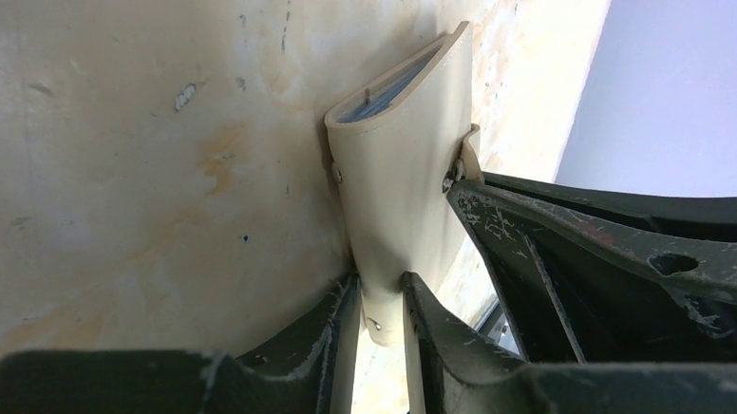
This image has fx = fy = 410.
Query: Along the gripper's axis, how far is the beige stitched wallet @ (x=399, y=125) ahead of the jaws, in centimeters?
Result: 1.4
Query: Could you work out how far sideways the hand must move to line up with the beige stitched wallet, in centimeters? Positive means right.
Result: 0.6
